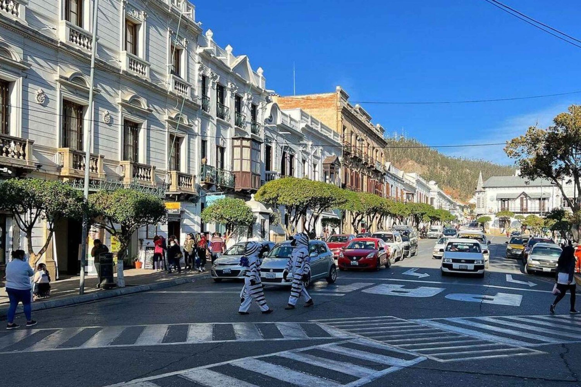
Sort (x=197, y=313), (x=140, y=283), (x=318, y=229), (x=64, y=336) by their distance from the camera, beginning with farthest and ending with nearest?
1. (x=318, y=229)
2. (x=140, y=283)
3. (x=197, y=313)
4. (x=64, y=336)

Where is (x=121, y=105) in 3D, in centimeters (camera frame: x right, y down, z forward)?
(-737, -384, 2381)

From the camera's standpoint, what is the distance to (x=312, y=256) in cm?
1769

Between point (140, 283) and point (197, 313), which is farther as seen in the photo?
point (140, 283)

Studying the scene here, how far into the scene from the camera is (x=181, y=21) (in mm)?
28375

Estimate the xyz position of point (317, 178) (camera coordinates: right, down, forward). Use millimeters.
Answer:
(2414, -1339, 49844)

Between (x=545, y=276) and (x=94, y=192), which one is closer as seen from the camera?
(x=94, y=192)

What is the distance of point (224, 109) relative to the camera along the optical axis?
33.5 m

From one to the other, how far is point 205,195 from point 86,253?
9383 millimetres

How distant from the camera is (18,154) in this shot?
58.3ft

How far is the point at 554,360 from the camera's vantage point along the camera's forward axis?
310 inches

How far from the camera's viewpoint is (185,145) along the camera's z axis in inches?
1145

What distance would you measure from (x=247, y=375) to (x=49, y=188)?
9.42 metres

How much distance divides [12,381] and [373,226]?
68.1 metres

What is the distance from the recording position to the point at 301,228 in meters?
48.1

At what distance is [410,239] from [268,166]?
447 inches

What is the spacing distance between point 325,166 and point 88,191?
112 feet

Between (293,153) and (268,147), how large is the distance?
4751 millimetres

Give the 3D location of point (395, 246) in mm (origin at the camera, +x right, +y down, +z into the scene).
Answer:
(5690, 2861, 29750)

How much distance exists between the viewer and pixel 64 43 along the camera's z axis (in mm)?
20172

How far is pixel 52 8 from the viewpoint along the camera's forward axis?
65.9ft

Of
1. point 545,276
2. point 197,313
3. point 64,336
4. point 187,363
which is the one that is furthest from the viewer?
point 545,276

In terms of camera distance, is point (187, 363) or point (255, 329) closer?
point (187, 363)
